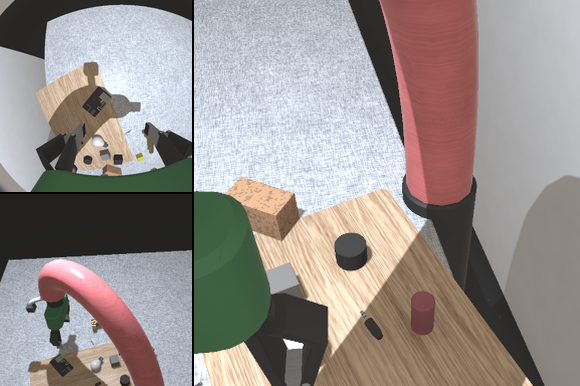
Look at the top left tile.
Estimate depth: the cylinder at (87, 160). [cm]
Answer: about 29.4 centimeters
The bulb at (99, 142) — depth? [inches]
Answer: about 10.4 inches
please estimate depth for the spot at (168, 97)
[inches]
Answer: about 9.7 inches
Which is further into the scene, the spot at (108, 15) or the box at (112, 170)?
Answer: the box at (112, 170)
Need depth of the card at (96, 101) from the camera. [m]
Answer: about 0.280 meters
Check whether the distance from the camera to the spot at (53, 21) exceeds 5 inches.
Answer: yes
